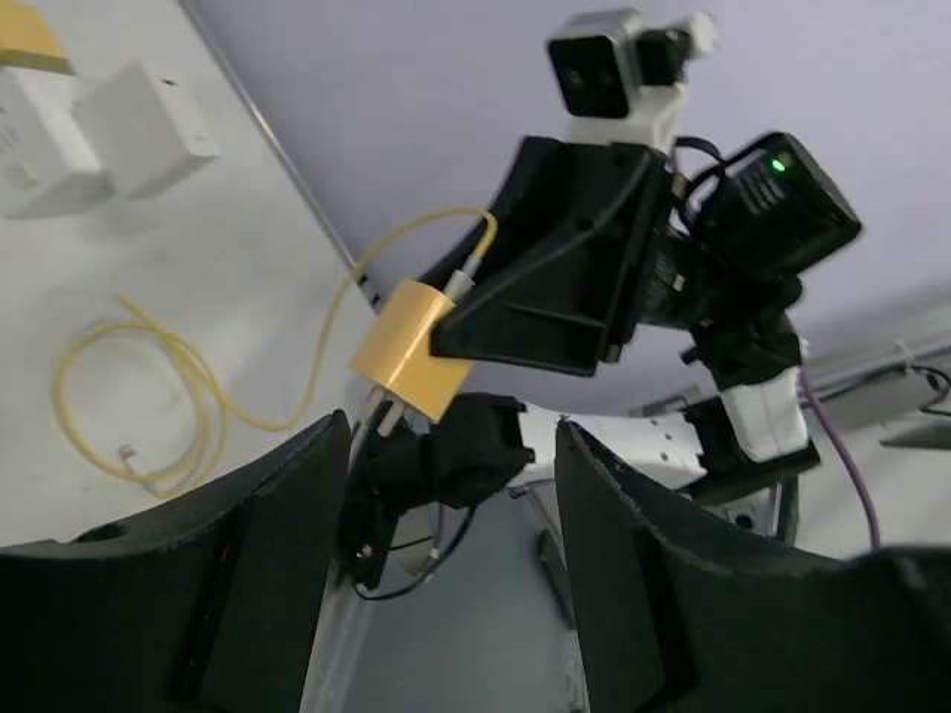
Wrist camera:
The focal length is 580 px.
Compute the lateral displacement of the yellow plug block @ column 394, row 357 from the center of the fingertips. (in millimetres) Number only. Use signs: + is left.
24

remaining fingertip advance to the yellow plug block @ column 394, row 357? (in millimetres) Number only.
58

